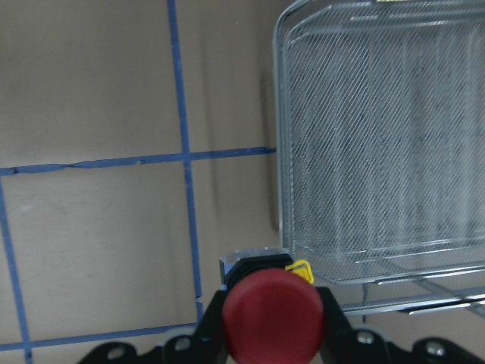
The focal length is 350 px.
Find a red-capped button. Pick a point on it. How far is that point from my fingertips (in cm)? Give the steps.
Where the fingertips would meet: at (270, 309), depth ~ 16.0 cm
Red-capped button: at (273, 309), depth ~ 13.4 cm
Forward = object depth - fingertip depth = 13.4 - 16.0 = -2.6 cm
Right of the fingertips ~ 0.0 cm
Down from the fingertips ~ -0.9 cm
Straight-line distance = sqrt(forward**2 + right**2 + down**2) = sqrt((-2.6)**2 + 0.0**2 + (-0.9)**2) = 2.8 cm
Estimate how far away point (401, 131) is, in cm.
45.5
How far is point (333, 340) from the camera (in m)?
0.121
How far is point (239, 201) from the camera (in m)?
0.475
